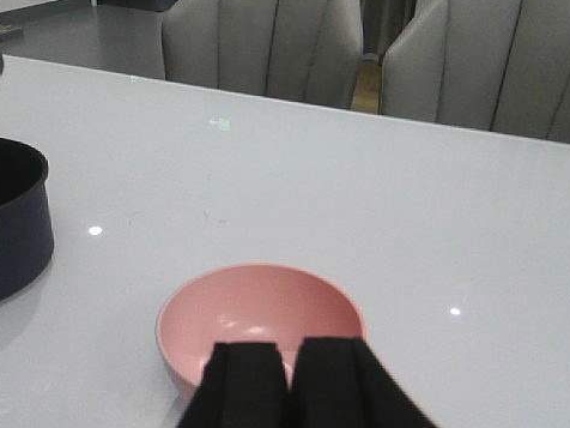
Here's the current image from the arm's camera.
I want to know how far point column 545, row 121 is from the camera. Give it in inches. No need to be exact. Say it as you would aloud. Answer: Forty-eight inches
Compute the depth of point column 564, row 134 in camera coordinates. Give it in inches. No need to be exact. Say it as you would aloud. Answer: Forty-seven inches
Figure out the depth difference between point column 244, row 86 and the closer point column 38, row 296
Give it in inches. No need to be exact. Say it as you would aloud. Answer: Thirty-eight inches
